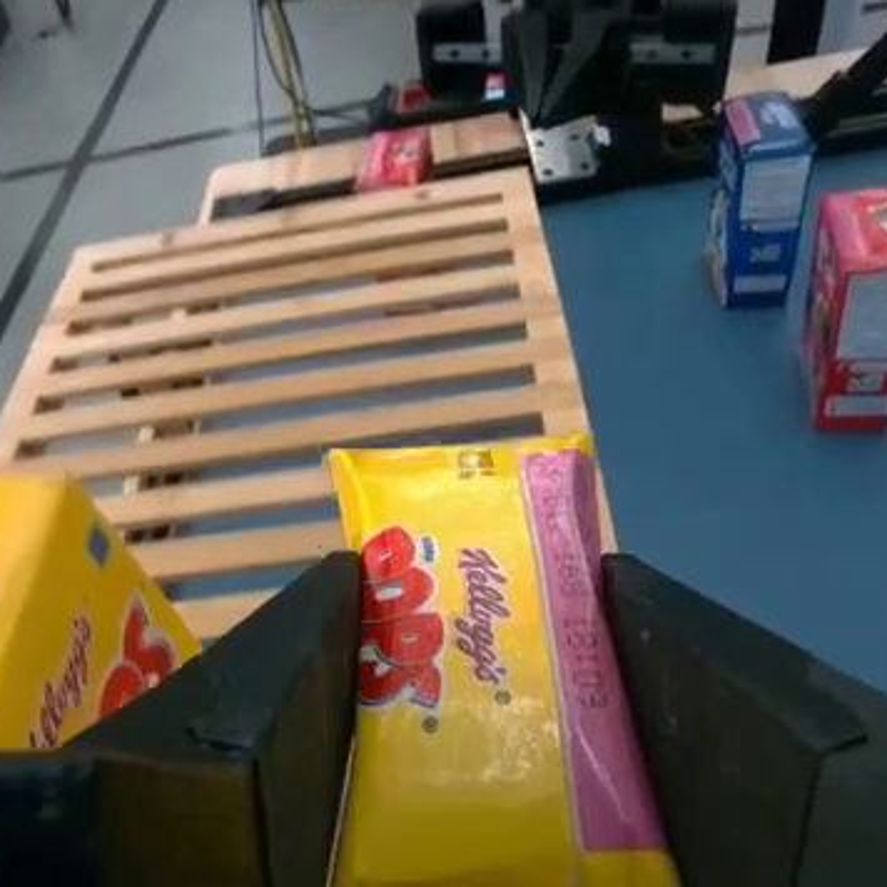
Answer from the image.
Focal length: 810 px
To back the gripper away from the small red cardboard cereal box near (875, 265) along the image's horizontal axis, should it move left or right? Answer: left
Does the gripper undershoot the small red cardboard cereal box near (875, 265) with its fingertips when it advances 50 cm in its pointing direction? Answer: No
